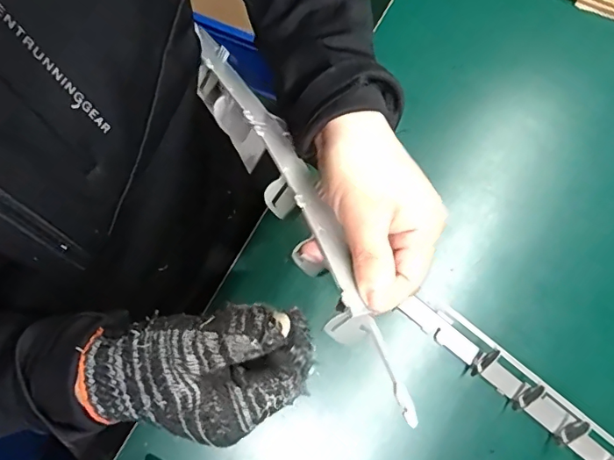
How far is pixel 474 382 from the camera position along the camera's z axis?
460mm

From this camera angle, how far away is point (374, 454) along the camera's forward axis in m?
0.450

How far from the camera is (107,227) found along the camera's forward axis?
0.277m

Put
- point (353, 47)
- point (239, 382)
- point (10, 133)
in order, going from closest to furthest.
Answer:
point (10, 133) → point (239, 382) → point (353, 47)

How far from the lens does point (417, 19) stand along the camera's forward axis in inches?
21.79

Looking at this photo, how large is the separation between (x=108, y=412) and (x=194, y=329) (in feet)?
0.238

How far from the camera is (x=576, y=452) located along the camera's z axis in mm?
443

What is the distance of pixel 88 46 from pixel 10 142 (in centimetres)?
5.3

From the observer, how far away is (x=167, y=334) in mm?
246

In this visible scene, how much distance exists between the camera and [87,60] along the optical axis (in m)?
0.217

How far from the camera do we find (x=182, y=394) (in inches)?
9.43

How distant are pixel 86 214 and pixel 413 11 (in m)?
0.450

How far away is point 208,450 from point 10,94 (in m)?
0.364

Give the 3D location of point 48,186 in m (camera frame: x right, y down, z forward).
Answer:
(-0.121, -0.020, 0.229)

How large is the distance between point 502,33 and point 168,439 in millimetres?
553

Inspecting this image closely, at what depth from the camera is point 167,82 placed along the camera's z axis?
269 mm

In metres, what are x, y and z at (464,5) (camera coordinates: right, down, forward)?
(0.180, -0.256, 0.557)

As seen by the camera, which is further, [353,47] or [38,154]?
[353,47]

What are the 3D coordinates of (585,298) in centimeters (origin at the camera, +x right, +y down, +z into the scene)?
(27.7, 6.8, 48.5)

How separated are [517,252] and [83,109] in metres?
0.423

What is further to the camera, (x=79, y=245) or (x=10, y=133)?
(x=79, y=245)

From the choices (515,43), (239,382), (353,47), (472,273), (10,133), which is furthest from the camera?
(515,43)

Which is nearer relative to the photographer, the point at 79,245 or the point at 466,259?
the point at 79,245
